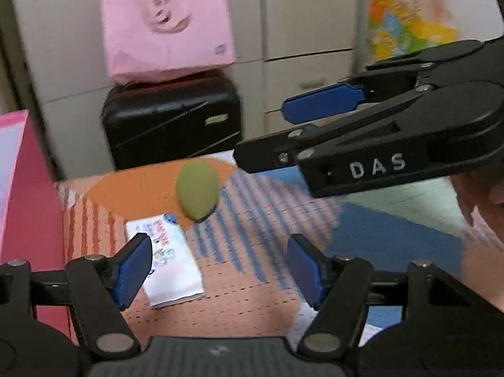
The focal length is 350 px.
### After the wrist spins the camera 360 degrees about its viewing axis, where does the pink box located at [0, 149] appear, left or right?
left

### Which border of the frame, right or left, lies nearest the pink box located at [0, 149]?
left

